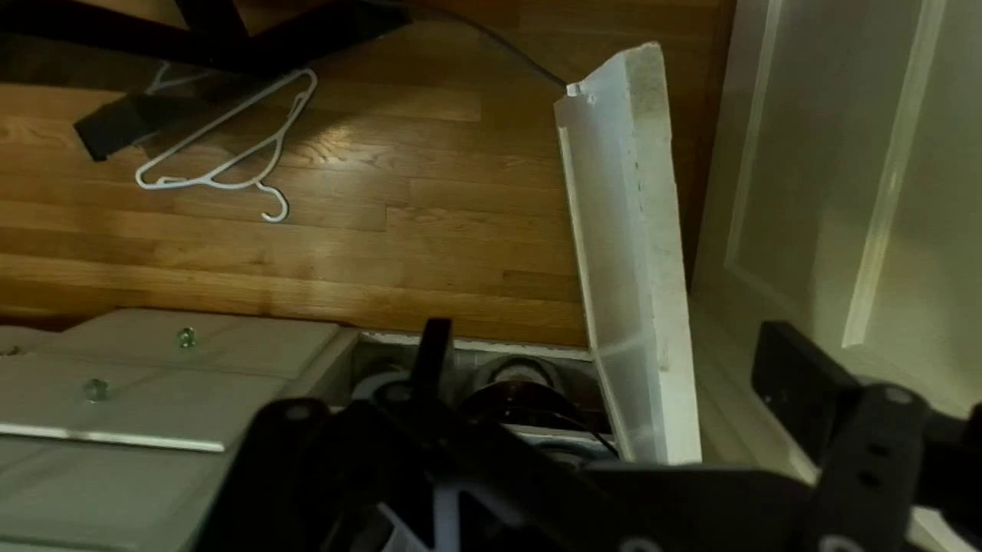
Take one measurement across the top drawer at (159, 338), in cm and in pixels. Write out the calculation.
Real size: about 47.3 cm
Edges: (64, 331), (318, 351)
Size in the image = sqrt((318 - 64)^2 + (351 - 331)^2) = 255 px
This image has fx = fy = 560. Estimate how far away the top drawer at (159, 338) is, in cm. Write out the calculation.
Depth = focal length * real size / size in the image = 560 * 47.3 / 255 = 103.9 cm
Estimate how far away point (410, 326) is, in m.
1.183
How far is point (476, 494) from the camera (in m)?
0.087
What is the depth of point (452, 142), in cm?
108.1
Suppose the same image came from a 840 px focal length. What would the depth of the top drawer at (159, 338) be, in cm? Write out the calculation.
Depth = focal length * real size / size in the image = 840 * 47.3 / 255 = 155.8 cm
